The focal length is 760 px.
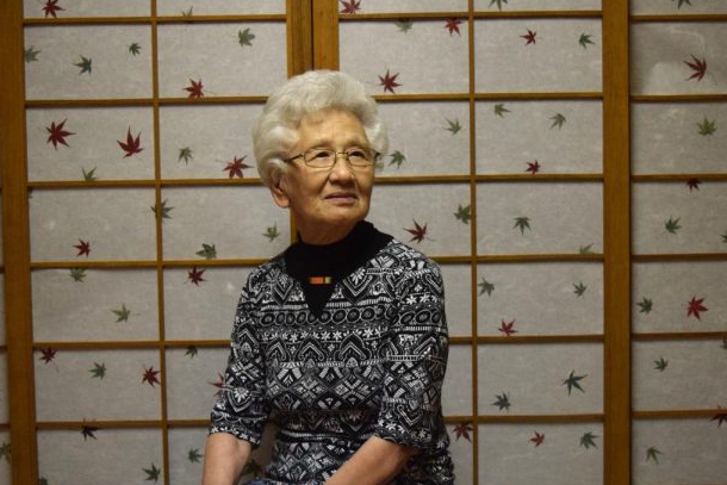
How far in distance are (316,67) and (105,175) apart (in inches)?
24.6

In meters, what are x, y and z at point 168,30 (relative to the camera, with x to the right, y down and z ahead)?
(-0.51, -0.56, 2.00)

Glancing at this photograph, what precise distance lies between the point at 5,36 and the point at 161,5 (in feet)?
1.35

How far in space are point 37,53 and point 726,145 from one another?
72.5 inches

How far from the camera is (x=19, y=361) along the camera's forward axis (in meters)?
2.00

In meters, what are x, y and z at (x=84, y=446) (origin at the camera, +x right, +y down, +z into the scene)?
(-0.74, 0.54, 2.01)

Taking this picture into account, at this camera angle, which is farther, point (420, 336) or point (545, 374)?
point (545, 374)

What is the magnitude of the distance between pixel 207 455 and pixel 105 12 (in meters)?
1.17

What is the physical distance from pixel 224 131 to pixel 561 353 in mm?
1066

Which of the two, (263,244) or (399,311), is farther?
(263,244)

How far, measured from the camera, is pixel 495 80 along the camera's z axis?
200 centimetres

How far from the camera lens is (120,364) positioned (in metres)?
2.01

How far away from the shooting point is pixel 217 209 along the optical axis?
2005 mm

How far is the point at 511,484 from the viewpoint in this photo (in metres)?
2.01

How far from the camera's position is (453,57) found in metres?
1.98

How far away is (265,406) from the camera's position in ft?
5.53

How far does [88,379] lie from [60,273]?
0.29m

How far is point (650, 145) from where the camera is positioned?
2018 mm

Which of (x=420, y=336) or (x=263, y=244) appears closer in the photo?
(x=420, y=336)

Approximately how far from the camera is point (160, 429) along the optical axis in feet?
6.60

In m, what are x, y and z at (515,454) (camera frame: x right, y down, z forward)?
(0.40, 0.56, 2.01)
